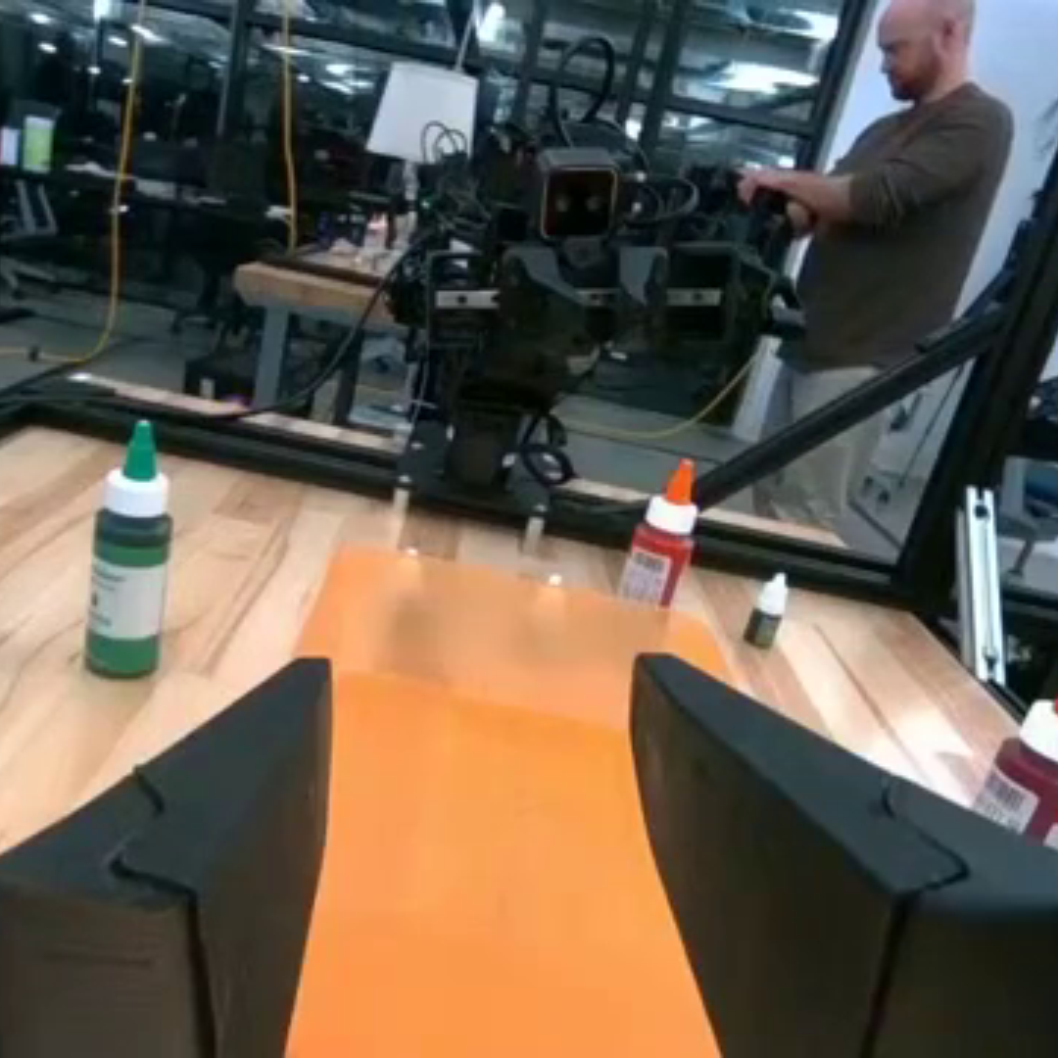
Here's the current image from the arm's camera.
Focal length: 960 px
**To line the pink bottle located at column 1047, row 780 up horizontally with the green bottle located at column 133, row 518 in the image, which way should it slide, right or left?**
Left.

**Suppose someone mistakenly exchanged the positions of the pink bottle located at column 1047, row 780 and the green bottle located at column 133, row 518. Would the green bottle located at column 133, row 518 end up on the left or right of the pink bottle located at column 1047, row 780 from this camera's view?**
Right.

